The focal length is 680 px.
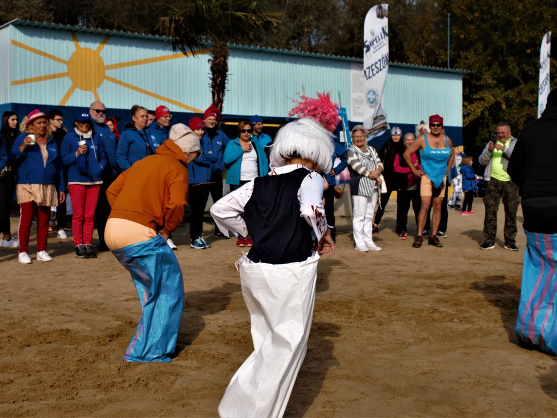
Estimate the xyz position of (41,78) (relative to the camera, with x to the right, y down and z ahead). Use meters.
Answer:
(-6.15, -3.40, 17.69)

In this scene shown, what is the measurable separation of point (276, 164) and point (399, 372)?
1.91 m

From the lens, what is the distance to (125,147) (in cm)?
913

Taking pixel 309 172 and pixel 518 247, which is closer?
pixel 309 172

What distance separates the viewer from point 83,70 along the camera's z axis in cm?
1845

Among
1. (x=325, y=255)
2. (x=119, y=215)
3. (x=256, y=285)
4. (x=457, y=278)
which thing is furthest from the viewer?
(x=325, y=255)

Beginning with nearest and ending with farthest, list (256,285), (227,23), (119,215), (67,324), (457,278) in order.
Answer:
(256,285), (119,215), (67,324), (457,278), (227,23)

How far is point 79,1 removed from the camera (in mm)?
35151

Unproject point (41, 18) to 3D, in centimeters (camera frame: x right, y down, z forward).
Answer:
(-1066, -857, 3065)

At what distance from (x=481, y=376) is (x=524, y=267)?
106cm

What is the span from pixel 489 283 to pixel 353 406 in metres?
4.24

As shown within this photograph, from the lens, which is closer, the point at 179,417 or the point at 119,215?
the point at 179,417

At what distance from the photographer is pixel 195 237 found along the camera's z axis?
10.3 metres

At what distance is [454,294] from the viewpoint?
24.0 feet

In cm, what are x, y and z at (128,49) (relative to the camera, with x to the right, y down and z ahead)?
(-425, -453, 1935)

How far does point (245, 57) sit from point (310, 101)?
1554cm

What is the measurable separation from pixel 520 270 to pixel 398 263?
60.9 inches

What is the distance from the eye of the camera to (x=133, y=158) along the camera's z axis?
30.1ft

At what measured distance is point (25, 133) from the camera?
348 inches

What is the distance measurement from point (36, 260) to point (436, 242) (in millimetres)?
5935

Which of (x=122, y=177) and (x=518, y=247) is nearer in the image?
(x=122, y=177)

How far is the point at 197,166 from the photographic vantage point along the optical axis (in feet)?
33.0

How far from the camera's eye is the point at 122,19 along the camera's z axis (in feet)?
114
